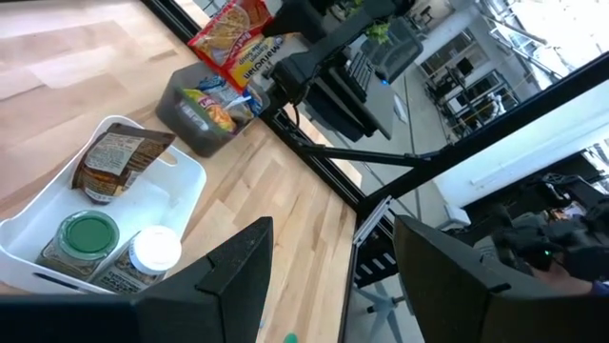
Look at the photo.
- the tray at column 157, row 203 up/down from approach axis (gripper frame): 13.1 centimeters down
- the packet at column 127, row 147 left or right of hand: left
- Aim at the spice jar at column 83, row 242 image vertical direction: down
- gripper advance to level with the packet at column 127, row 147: 24.1 centimeters
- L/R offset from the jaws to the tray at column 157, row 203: 22.3 centimeters to the left
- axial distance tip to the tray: 29.6 centimeters
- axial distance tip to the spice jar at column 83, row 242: 11.7 centimeters
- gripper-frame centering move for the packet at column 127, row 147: 21.5 centimeters to the left and 3.5 centimeters down
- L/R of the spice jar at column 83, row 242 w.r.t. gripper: left
